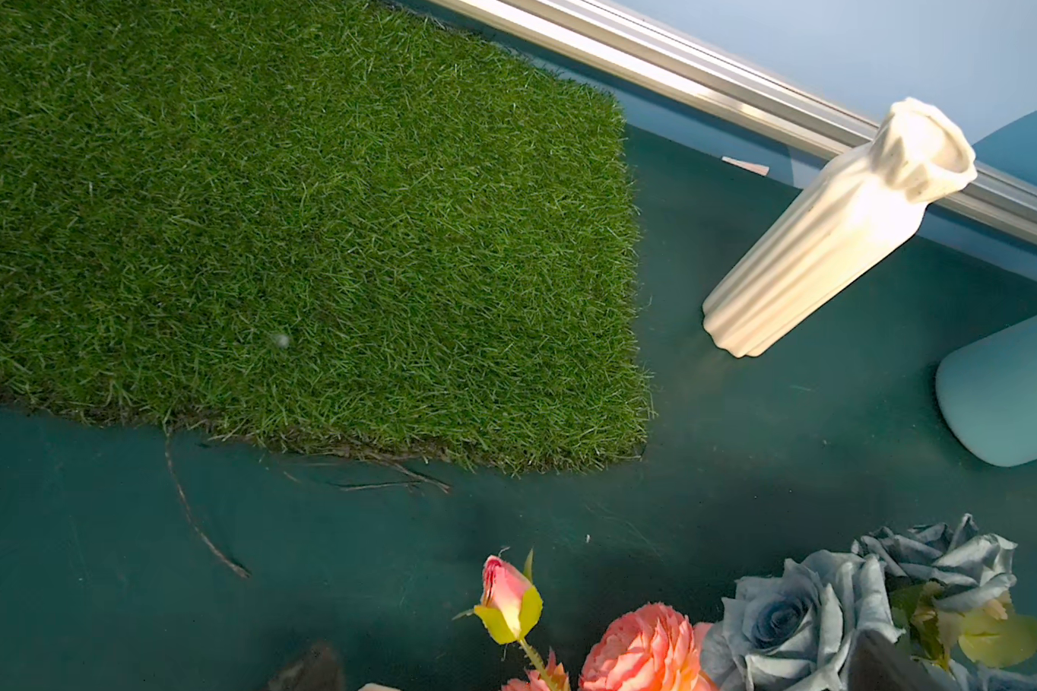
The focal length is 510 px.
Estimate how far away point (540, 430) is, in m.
0.300
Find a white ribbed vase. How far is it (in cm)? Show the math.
Position in the image: (858, 211)
Endpoints: (799, 194), (867, 269)
Size in pixels = √((867 − 799)² + (269 − 194)²) = 101 px
Real size ≈ 5.2 cm
Distance from the camera = focal length × real size / size in pixels = 510 × 5.2 / 101 = 26.3 cm
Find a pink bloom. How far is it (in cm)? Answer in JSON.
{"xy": [645, 689], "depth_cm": 22.2}
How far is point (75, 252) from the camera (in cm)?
25.9
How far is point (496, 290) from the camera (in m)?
0.322
